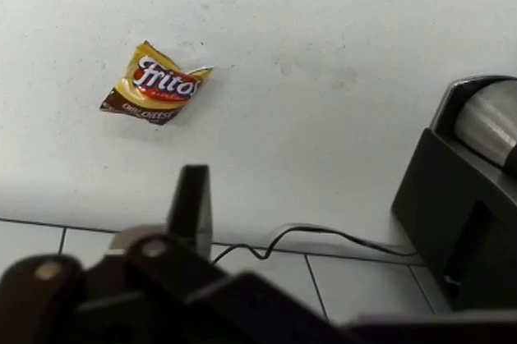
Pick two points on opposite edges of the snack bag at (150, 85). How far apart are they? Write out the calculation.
True size ≈ 9.2 cm
Endpoints: (126, 70), (183, 106)
Size in pixels = √((183 - 126)² + (106 - 70)²) = 67 px
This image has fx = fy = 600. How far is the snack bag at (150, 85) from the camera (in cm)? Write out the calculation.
Distance = focal length · true size / size in pixels = 600 · 9.2 / 67 = 82.4 cm
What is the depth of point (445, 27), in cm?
88.1
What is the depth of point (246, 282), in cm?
9.7
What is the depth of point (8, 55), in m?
0.808
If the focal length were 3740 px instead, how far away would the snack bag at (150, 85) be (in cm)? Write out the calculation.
Distance = focal length · true size / size in pixels = 3740 · 9.2 / 67 = 513.6 cm
